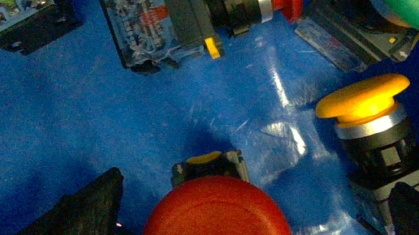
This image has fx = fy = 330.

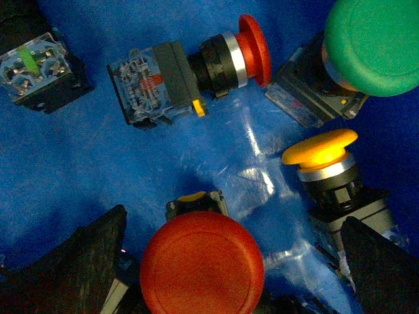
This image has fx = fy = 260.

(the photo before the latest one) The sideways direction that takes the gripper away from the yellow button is left.
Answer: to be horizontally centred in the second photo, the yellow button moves left.
